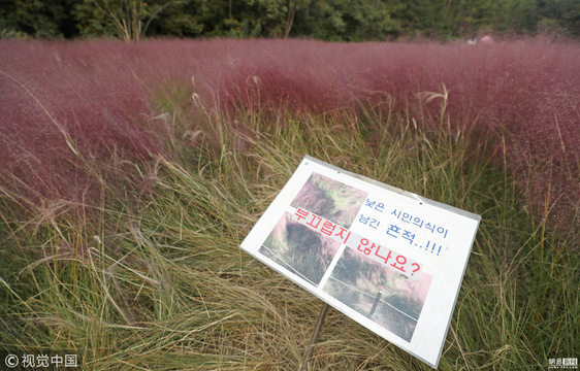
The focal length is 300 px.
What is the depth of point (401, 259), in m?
0.393
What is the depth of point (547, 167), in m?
0.530
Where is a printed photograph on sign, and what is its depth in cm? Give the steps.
Location: (379, 292)
Edge pixels: (334, 268), (420, 313)
Size in pixels = √((420 - 334)² + (313 - 268)²) = 97 px
Physical size ≈ 12.3 cm
Depth = focal length × physical size / size in pixels = 300 × 12.3 / 97 = 38.0 cm
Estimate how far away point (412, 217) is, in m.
0.415
